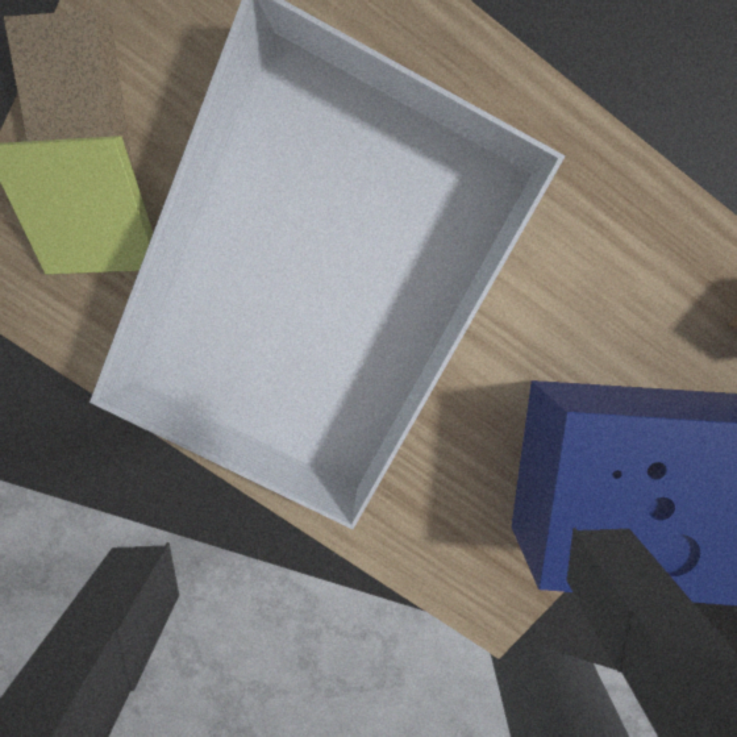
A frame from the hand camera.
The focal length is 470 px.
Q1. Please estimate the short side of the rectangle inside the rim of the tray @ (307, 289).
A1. 0.161 m.

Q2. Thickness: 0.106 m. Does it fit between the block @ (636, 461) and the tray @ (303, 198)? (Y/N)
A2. N.

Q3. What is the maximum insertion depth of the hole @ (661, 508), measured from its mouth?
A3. 0.006 m.

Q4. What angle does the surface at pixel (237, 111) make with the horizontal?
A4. 88 degrees.

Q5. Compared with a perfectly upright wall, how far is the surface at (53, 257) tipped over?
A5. 68 degrees.

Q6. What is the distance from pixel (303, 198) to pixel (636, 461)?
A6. 0.230 m.

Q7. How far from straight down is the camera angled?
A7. 14 degrees.

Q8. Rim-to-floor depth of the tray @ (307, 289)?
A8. 0.045 m.

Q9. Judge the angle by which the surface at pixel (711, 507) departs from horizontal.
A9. 0 degrees.

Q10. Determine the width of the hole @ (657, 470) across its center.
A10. 0.010 m.

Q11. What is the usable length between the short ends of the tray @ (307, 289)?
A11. 0.221 m.

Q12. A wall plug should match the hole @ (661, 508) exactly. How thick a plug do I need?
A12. 0.013 m.

